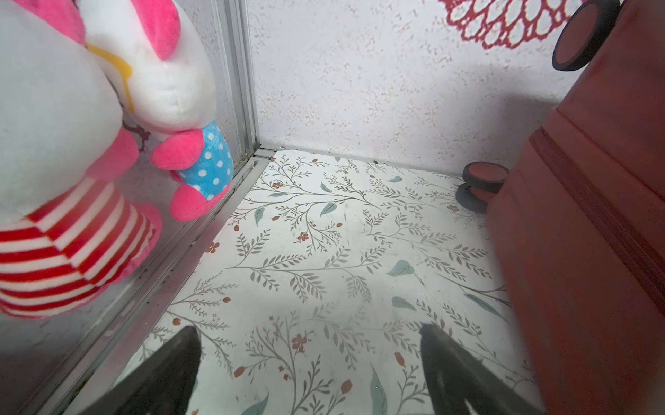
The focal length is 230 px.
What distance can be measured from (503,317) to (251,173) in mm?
363

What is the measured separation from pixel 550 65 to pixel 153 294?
551 mm

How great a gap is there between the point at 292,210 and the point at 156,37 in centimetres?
21.3

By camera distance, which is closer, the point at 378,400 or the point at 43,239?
the point at 43,239

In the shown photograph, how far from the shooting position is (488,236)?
11.53 inches

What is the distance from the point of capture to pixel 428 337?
0.275 ft

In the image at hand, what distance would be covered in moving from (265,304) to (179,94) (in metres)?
0.19

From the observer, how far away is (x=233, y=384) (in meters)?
0.18

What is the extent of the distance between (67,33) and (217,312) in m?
0.21

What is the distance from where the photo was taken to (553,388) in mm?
164

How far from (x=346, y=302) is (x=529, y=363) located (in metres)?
0.15

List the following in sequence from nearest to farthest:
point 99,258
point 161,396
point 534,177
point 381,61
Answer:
1. point 161,396
2. point 99,258
3. point 534,177
4. point 381,61

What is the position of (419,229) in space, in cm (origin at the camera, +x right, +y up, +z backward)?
(13.3, -2.9, -30.0)

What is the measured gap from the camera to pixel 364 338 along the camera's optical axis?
0.671ft

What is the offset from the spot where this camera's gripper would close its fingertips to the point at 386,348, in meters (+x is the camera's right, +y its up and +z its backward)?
(0.060, -0.064, -0.104)

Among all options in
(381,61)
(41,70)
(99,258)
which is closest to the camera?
(41,70)

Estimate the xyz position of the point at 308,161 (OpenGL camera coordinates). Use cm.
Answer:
(-1.4, 7.3, -41.2)

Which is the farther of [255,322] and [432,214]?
[432,214]

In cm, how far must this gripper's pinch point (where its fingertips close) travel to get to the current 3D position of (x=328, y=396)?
11.7

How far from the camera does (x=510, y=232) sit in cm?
24.4

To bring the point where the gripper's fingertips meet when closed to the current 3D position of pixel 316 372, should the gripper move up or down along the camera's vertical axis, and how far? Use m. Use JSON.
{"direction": "down", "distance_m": 0.075}

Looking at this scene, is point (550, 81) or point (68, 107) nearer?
point (68, 107)

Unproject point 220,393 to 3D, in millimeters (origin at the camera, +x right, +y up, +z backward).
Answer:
(-72, -134, -176)

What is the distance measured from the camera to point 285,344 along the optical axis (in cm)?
20.0

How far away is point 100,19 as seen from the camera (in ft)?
0.48

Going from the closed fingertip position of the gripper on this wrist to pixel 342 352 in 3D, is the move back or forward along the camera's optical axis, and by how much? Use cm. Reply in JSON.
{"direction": "forward", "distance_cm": 10.1}

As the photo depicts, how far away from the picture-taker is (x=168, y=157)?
206 mm
